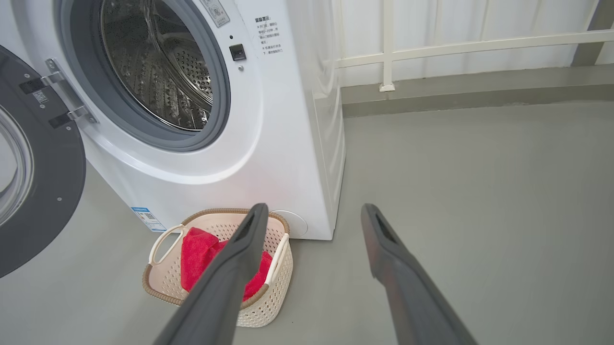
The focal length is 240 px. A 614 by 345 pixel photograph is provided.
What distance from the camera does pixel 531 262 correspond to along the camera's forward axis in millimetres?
500

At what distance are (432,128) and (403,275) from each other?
44.08 inches

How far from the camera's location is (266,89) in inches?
15.00

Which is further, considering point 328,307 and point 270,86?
point 328,307

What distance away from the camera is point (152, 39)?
0.72m

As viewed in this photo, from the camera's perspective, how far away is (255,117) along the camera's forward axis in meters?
0.43

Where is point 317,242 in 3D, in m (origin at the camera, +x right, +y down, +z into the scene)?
(0.032, 0.142, 0.655)

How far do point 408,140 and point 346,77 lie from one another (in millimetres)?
590

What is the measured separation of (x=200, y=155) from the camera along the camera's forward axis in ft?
1.74

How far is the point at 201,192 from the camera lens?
0.58 meters

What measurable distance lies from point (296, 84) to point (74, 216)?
1216 millimetres

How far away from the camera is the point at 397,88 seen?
1241mm

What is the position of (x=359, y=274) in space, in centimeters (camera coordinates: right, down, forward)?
(12.6, 19.6, 55.9)

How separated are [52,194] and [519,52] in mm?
1857

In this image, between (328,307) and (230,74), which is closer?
(230,74)

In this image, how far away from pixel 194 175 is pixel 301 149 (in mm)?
293

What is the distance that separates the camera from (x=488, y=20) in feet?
3.37

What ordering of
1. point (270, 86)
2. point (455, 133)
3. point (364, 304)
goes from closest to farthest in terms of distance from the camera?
point (270, 86) → point (364, 304) → point (455, 133)

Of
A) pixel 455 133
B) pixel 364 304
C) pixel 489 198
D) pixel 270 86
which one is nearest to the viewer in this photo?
pixel 270 86

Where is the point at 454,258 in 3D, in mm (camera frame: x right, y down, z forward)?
(345, 156, 545)

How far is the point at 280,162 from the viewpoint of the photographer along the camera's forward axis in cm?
47.2

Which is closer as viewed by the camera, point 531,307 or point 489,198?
point 531,307

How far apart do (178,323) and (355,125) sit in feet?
3.95
